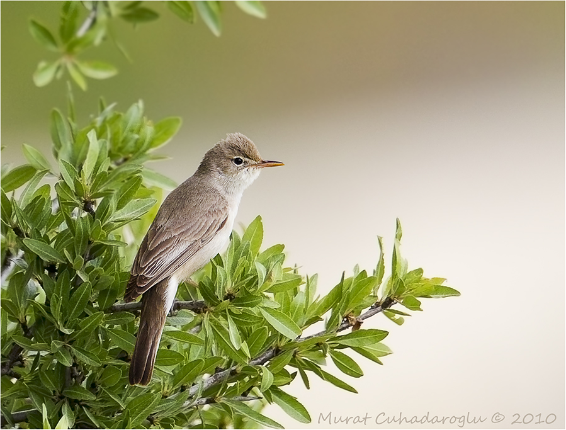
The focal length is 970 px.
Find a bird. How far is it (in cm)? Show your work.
Location: (188, 238)
Opposite edges: (130, 382), (243, 135)
Size in the image = √((243 - 130)² + (382 - 135)²) = 272 px
True size ≈ 11.9 cm
Depth = focal length · true size / size in the image = 970 · 11.9 / 272 = 42.4 cm
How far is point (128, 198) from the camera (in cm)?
38.3
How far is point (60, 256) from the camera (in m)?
0.372
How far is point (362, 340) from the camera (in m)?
0.382
